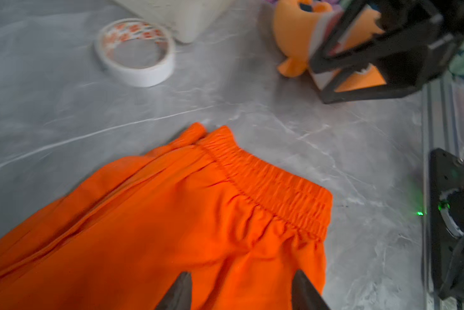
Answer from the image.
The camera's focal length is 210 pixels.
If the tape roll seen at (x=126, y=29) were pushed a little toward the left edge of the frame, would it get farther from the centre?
yes
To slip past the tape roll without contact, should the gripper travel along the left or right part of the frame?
right
